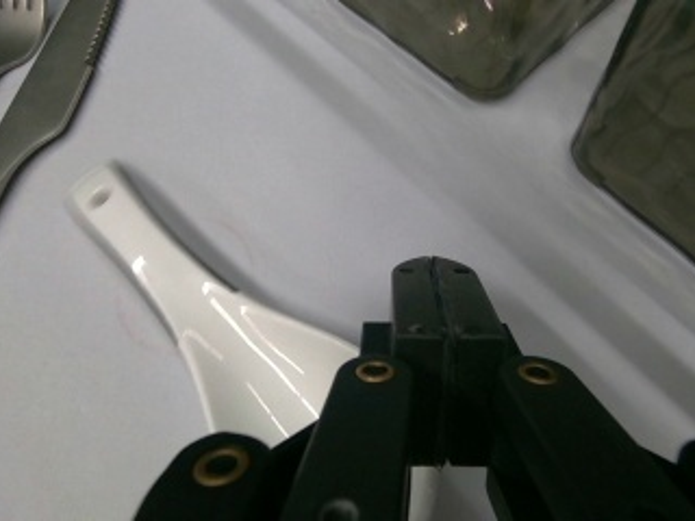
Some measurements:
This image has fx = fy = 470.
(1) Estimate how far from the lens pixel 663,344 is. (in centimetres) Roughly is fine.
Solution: 11 centimetres
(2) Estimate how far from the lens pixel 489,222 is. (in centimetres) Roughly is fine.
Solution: 12 centimetres
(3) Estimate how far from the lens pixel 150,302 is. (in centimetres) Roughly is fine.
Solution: 13 centimetres
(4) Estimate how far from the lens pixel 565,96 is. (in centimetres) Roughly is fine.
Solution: 13 centimetres
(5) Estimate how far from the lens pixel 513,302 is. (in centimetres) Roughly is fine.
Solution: 12 centimetres
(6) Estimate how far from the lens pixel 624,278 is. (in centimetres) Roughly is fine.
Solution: 11 centimetres
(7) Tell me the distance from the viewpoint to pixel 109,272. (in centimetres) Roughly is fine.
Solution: 14 centimetres
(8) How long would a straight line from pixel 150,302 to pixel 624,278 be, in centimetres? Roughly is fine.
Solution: 12 centimetres
